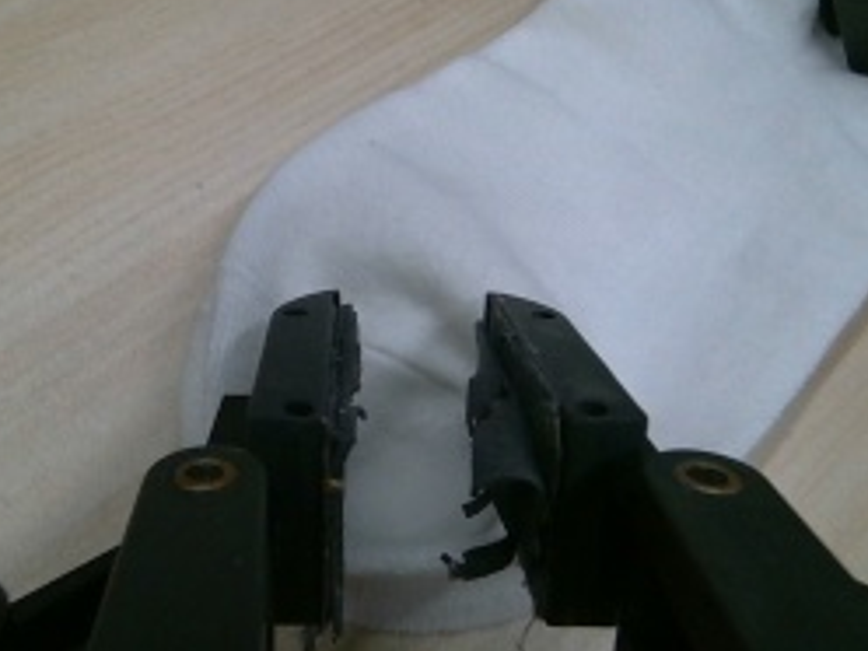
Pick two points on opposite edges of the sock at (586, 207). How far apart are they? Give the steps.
Actual size ≈ 8.7 cm
Edges: (460, 60), (769, 422)
Apparent size = √((769 - 460)² + (422 - 60)²) = 476 px
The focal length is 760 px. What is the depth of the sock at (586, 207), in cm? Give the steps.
Depth = focal length · actual size / apparent size = 760 · 8.7 / 476 = 13.9 cm
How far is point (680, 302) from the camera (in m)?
0.131
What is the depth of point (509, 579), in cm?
10.6
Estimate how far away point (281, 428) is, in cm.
7.1
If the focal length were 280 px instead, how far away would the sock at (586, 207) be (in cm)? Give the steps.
Depth = focal length · actual size / apparent size = 280 · 8.7 / 476 = 5.1 cm
